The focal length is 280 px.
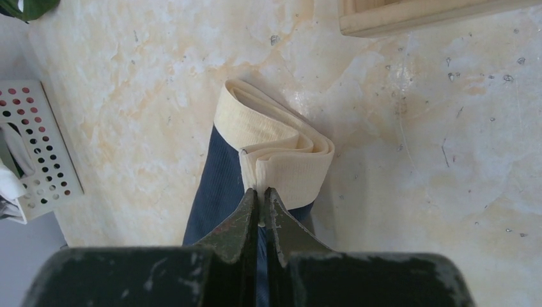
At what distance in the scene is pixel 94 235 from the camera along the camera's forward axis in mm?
494

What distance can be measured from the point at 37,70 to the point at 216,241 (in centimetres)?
49.6

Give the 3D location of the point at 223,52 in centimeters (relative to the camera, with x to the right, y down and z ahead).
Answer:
(-3.5, -7.6, 20.3)

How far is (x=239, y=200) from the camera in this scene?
23.2cm

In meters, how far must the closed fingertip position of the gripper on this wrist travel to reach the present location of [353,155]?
0.062

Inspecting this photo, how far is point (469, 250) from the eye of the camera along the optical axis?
0.488 feet

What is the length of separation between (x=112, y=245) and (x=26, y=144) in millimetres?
198

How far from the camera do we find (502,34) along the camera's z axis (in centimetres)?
11.6

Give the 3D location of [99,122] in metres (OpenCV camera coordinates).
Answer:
(-0.220, -0.042, 0.350)

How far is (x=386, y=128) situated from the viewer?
6.08 inches

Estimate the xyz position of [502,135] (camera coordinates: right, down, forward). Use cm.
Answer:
(10.7, -0.9, 12.6)

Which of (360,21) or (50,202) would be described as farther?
(50,202)

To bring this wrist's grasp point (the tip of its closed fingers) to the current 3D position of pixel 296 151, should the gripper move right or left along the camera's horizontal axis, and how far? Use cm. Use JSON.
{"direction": "right", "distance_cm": 1.8}

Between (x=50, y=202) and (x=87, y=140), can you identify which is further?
(x=50, y=202)

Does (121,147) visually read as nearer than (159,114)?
No

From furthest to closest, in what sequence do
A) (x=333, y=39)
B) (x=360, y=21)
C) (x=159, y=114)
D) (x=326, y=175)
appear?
(x=159, y=114), (x=326, y=175), (x=333, y=39), (x=360, y=21)

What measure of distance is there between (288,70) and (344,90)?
0.040 metres

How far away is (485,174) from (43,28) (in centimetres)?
49.4

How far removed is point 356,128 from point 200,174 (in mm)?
157

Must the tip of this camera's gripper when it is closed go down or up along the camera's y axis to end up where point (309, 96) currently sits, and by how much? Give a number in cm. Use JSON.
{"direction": "up", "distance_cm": 5.7}

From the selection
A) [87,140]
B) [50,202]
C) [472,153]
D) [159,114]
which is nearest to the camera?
[472,153]

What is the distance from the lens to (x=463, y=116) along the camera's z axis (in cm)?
13.2

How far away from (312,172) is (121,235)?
14.97 inches

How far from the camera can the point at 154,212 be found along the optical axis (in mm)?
337

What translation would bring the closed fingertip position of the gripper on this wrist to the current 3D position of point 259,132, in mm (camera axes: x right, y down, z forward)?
(-4, -36, 36)

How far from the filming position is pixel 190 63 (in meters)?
0.226

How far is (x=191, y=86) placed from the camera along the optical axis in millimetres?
233
